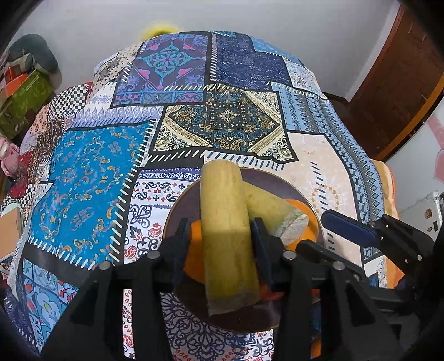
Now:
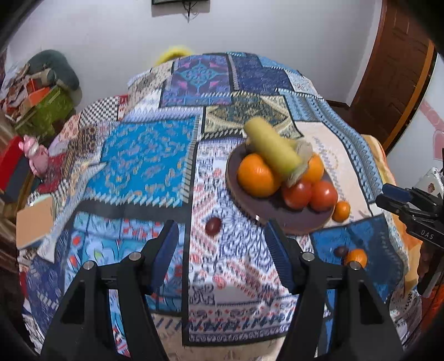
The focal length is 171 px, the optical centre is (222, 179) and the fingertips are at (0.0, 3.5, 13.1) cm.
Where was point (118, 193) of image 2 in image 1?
[52, 240]
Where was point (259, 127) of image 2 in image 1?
[213, 183]
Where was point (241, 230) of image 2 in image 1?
[180, 319]
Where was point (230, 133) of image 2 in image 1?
[186, 156]
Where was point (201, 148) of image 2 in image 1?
[140, 183]
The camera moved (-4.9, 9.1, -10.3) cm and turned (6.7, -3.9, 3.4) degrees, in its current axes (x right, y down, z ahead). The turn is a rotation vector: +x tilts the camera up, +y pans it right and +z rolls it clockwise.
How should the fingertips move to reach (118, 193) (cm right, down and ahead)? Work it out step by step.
Same point in image 1: (52, 240)
Lens distortion: too large to triangulate
Estimated depth: about 23.6 cm
Right of the camera: about -16.7 cm
Down from the camera: about 2.2 cm
Offset = (right, down, depth) - fingertips = (-16.7, 2.2, 23.6) - (0.0, 3.5, 13.1) = (-16.7, -1.3, 10.5) cm
Between the fingers? no
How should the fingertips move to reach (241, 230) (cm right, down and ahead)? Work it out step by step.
Same point in image 1: (180, 319)
Lens distortion: too large to triangulate
Estimated depth: about 21.4 cm
Right of the camera: about 2.4 cm
Down from the camera: about 6.6 cm
Offset = (right, down, depth) - fingertips = (2.4, 6.6, 21.4) - (0.0, 3.5, 13.1) = (2.4, 3.1, 8.3) cm
Between the fingers? no
